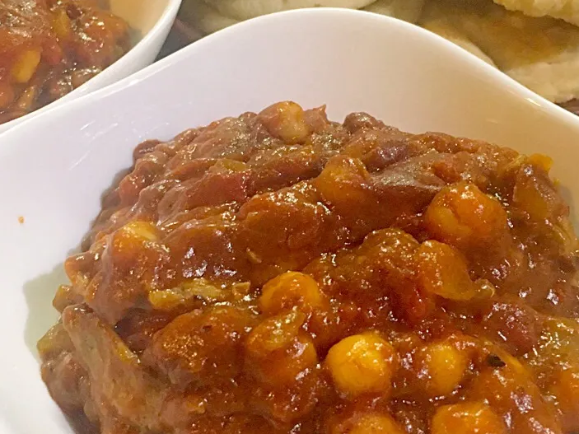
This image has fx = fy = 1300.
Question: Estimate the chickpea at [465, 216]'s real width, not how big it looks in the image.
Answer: Roughly 15 mm.

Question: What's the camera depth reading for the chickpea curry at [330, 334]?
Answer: 235 mm or so.

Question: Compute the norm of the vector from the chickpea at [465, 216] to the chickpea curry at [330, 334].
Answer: They're about 35 mm apart.

